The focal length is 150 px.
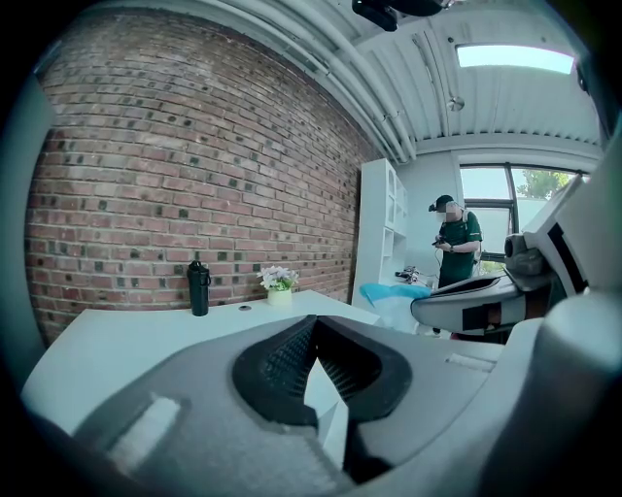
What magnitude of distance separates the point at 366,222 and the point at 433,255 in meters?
1.364

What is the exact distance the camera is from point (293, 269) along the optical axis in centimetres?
89.9

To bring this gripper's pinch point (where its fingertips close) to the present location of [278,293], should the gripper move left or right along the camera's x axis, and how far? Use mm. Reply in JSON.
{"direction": "left", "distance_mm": 169}

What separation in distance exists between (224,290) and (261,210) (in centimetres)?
44.0

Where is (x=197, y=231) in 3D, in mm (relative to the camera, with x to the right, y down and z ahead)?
(-481, -62, 523)

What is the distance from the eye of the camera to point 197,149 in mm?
468

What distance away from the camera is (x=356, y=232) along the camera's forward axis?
141.8cm

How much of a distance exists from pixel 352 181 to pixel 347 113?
0.803 m

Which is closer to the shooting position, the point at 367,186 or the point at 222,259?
the point at 222,259

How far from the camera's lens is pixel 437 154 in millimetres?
1654

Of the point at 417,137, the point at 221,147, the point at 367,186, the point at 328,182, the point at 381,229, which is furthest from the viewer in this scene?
the point at 417,137

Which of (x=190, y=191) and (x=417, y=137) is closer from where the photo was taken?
(x=190, y=191)

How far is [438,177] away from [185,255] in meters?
2.911

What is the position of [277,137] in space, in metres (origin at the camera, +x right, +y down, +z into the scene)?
(-0.205, -0.642, 0.733)

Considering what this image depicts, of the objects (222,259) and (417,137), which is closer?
(222,259)

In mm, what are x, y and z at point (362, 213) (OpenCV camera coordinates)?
(467, -307, 1295)

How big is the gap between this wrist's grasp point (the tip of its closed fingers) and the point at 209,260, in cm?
64.7

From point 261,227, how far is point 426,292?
733mm

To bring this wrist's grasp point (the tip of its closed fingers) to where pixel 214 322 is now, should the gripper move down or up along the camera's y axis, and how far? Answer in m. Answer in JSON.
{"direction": "down", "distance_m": 0.228}

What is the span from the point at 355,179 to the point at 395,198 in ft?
1.440

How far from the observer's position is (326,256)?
1.117 meters

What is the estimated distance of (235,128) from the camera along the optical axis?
0.563 m

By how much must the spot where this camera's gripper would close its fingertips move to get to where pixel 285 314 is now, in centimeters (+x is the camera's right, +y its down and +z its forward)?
(-12.6, 24.4, 49.1)

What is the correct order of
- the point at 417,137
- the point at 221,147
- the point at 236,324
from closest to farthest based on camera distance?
the point at 236,324
the point at 221,147
the point at 417,137

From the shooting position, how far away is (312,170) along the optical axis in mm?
949

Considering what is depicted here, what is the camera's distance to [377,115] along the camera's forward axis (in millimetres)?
1165

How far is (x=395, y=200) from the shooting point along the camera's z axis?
51.14 inches
